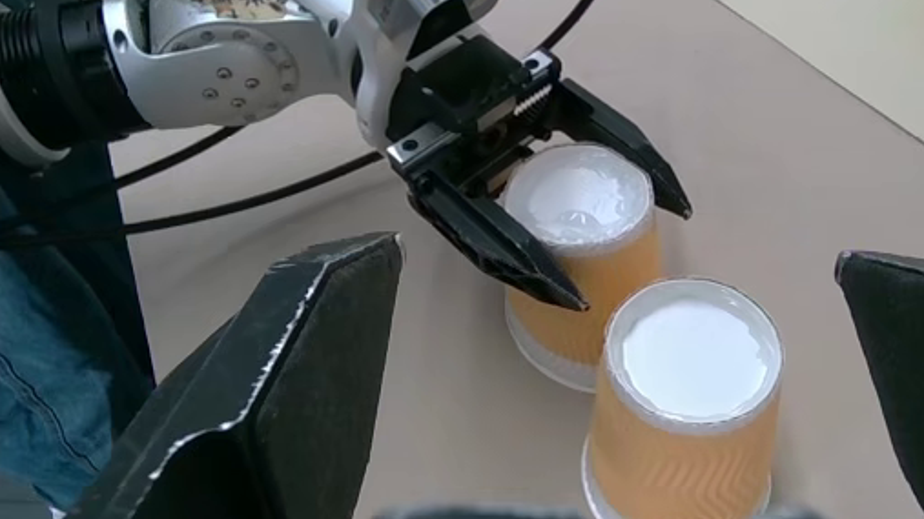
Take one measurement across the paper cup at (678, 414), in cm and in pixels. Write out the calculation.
Physical span ≈ 5.5 cm
Edges: (595, 407), (775, 424)
Span in pixels = √((775 - 595)² + (424 - 407)²) = 181 px
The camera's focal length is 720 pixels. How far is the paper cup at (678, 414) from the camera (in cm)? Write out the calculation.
Depth = focal length · physical span / span in pixels = 720 · 5.5 / 181 = 21.9 cm
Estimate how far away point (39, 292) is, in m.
0.767
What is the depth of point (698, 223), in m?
0.359
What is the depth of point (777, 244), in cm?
34.7
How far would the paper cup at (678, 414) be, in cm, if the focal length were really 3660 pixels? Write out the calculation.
Depth = focal length · physical span / span in pixels = 3660 · 5.5 / 181 = 111.2 cm
